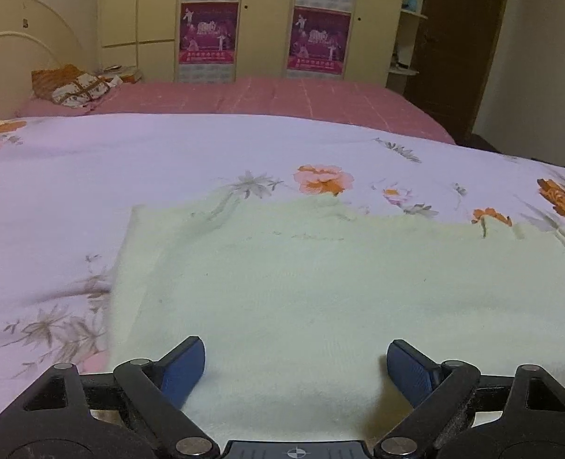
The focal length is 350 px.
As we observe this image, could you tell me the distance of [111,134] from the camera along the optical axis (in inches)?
14.19

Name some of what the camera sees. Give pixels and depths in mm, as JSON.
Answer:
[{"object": "lilac floral bedspread", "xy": [16, 218], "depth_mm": 230}, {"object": "pale yellow-green knitted cloth", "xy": [343, 293], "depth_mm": 189}]

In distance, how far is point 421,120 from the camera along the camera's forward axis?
4.988ft

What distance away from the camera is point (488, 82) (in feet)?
9.452

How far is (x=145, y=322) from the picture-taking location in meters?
0.156

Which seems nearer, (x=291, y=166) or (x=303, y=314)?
(x=303, y=314)

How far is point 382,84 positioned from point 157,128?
2.439 metres

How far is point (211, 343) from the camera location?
15.0cm

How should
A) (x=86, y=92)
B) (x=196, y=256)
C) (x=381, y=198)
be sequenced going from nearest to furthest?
(x=196, y=256) → (x=381, y=198) → (x=86, y=92)

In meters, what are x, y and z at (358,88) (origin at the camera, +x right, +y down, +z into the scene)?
(0.427, -0.821, 1.890)

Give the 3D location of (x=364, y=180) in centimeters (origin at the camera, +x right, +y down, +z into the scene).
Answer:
(7.6, -4.6, 32.1)

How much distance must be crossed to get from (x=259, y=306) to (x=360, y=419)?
0.077 meters

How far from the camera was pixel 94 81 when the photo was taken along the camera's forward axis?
5.221 ft

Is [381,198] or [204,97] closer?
[381,198]

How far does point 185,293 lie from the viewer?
0.580 ft

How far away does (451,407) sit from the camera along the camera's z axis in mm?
70

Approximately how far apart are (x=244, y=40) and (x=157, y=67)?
62.7cm

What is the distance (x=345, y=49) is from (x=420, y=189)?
2.324 m
